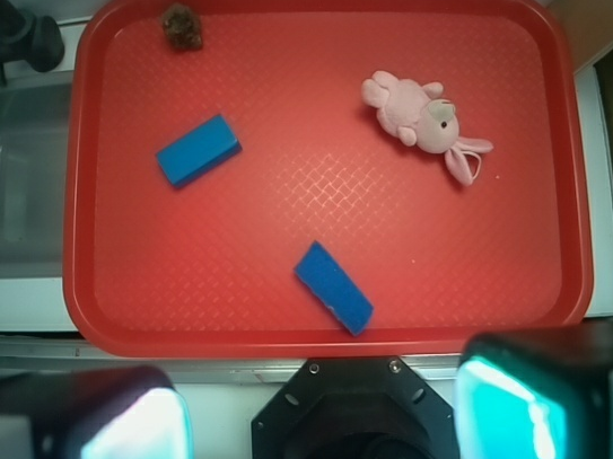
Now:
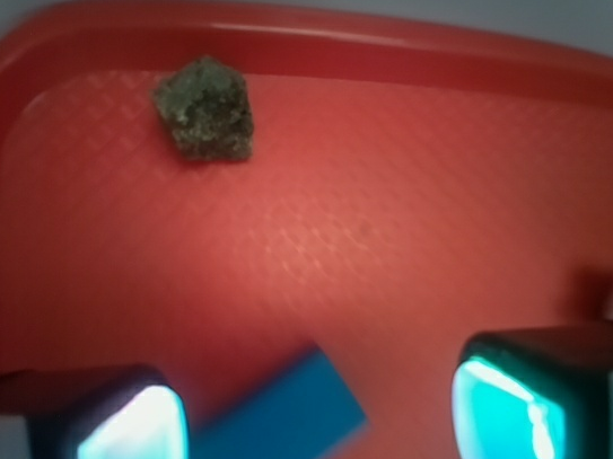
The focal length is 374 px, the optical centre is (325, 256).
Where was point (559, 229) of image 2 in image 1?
[361, 74]
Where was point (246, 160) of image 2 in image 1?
[200, 49]
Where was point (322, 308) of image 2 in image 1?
[229, 108]
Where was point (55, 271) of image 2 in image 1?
[123, 94]
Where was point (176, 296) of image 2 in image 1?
[168, 102]
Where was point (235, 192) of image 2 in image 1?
[195, 61]
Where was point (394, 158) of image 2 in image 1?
[268, 44]
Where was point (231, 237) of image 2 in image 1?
[192, 79]
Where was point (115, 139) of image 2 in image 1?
[149, 44]
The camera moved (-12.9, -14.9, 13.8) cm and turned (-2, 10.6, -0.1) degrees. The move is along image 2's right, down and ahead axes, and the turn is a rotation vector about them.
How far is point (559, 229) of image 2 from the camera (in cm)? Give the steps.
Same point in image 1: (361, 74)
Lens distortion: too large to triangulate
Depth by eye ≈ 16.0 cm
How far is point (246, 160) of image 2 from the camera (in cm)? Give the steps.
Same point in image 1: (200, 49)
Lens distortion: too large to triangulate
Depth by eye ≈ 13.3 cm
